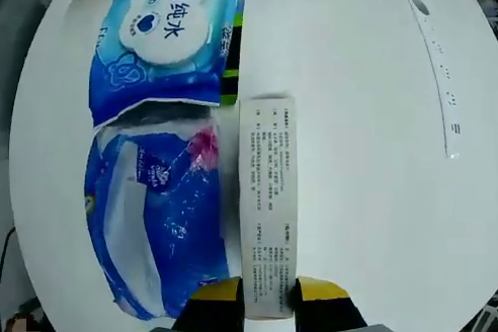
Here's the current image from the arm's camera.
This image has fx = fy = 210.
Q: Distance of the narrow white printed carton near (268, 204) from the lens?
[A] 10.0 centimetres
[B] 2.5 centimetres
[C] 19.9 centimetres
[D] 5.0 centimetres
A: [A]
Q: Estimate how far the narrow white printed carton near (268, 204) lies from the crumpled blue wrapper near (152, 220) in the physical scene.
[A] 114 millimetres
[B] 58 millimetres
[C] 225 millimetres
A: [B]
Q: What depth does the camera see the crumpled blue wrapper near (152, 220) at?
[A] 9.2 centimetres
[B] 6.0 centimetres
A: [A]
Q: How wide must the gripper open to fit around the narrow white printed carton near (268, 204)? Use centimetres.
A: 2.7 centimetres
